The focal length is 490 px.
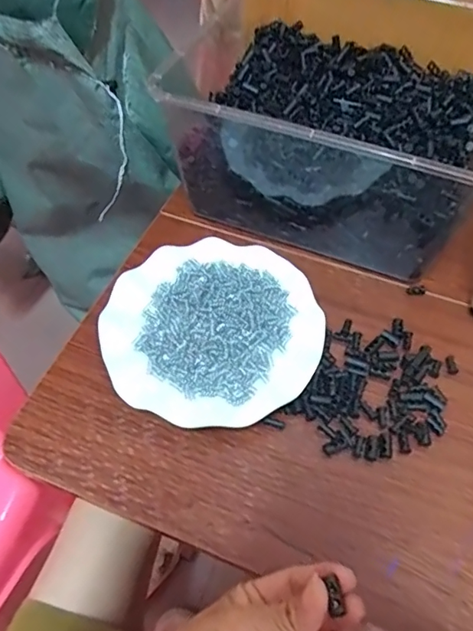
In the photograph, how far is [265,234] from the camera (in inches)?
19.79

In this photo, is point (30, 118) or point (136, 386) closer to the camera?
point (136, 386)

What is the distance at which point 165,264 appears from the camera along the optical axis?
1.476ft

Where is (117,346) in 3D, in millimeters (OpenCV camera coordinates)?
(-97, 25, 403)

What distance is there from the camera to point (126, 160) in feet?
1.78

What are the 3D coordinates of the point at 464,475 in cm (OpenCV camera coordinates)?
(17.3, 12.0, 37.2)

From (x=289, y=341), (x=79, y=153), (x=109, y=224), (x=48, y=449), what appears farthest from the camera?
(x=109, y=224)

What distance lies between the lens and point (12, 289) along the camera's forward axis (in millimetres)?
1113

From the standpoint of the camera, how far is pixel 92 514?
0.43 meters

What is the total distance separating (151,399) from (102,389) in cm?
5.0

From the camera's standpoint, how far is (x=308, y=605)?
0.25 meters

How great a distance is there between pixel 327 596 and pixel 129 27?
636 mm

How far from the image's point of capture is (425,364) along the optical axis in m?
0.42

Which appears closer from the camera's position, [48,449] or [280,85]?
[48,449]

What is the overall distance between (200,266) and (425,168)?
205 millimetres

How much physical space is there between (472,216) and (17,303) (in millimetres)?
999

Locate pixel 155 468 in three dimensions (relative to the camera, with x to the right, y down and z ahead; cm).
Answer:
(-6.1, 11.5, 37.0)

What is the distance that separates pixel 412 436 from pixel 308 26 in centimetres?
47.2

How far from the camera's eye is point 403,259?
1.500 feet

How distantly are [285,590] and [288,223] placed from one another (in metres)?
0.32

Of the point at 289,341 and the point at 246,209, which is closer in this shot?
the point at 289,341

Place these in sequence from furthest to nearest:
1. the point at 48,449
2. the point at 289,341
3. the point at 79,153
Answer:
the point at 79,153 > the point at 289,341 > the point at 48,449

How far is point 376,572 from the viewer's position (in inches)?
13.19
